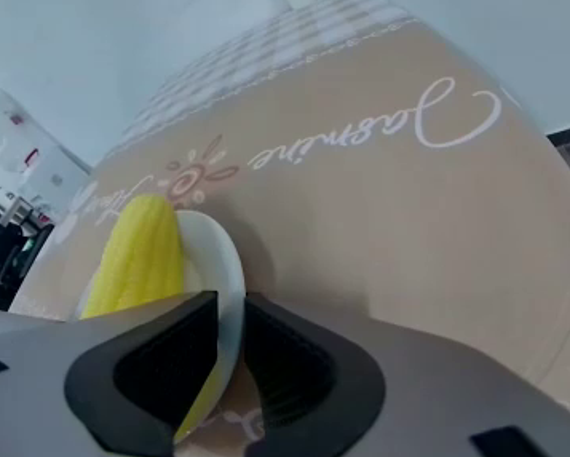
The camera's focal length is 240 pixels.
### Give the depth of the point at (430, 77) relative to the camera.
approximately 151 millimeters

### Need to know how much deeper the point at (107, 106) is than the point at (438, 61).
approximately 574 millimeters

### Of the corn near (130, 253) and the point at (186, 107), is the latter farther from the camera? Yes or no?
yes

### How far does the camera sit from the point at (203, 40)?
approximately 521 millimeters

### Determine whether the point at (449, 93) is located at a distance greater than 80 millimeters from the camera. Yes or no?
yes

